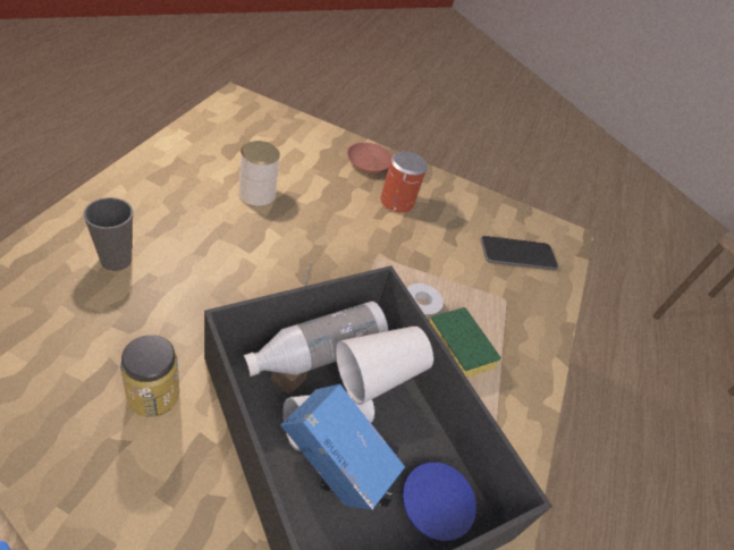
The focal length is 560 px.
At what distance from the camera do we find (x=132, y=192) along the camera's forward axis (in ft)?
3.458

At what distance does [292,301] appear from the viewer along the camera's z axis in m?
0.825

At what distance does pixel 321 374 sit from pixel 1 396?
1.449 ft

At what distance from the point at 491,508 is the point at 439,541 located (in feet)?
0.297

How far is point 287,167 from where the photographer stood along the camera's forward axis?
120.2 centimetres

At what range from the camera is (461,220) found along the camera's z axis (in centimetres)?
119.8

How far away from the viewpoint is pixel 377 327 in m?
0.812

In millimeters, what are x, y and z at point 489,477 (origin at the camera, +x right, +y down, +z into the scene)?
(163, 272, 767)

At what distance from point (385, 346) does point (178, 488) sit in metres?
0.320

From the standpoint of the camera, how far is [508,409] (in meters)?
0.900

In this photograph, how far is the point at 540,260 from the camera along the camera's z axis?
114.9 cm

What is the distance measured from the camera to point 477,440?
77.3cm

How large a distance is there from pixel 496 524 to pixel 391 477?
0.196 metres

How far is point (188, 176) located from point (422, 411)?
0.656 meters

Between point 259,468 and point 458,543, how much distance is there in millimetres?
287

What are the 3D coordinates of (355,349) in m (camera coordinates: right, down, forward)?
(-0.015, 0.095, 0.714)

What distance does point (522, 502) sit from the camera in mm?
715

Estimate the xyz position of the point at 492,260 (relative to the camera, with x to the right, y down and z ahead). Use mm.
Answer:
(249, -30, 1120)
